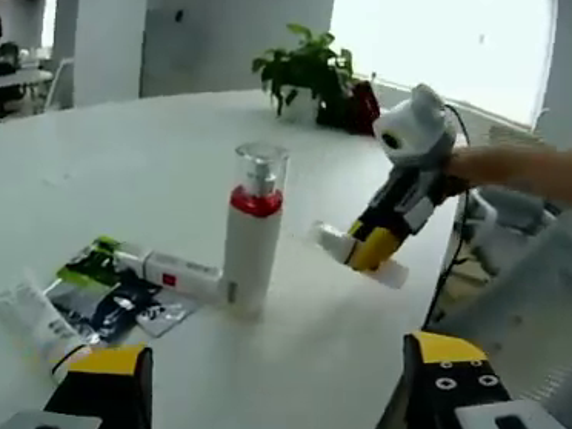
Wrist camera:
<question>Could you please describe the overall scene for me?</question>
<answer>A white table in a bright room holds several white containers and some flat packets, with a plant and a bright window behind. On the right, a person's arm holds a black-and-yellow gripper device that is around a white cylindrical item on the table. Another pair of black-and-yellow jaws is visible at the bottom of the view.</answer>
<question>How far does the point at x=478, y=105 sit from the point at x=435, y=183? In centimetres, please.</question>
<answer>Taking depth into account, the point at x=435, y=183 and the point at x=478, y=105 are 229.7 cm apart.</answer>
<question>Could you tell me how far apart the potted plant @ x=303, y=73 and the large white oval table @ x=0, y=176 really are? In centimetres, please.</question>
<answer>The large white oval table @ x=0, y=176 lies at a distance from the potted plant @ x=303, y=73 of about 93.4 cm.</answer>
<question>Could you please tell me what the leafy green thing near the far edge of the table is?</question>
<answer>It is a potted plant with green leaves.</answer>
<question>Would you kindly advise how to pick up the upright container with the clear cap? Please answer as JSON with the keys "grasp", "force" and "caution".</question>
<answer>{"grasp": "close the jaws around the sides of the white body, below the red band", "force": "gentle but firm", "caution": "avoid lifting by the clear cap, as it may come off, and keep clear of the item lying against its base"}</answer>
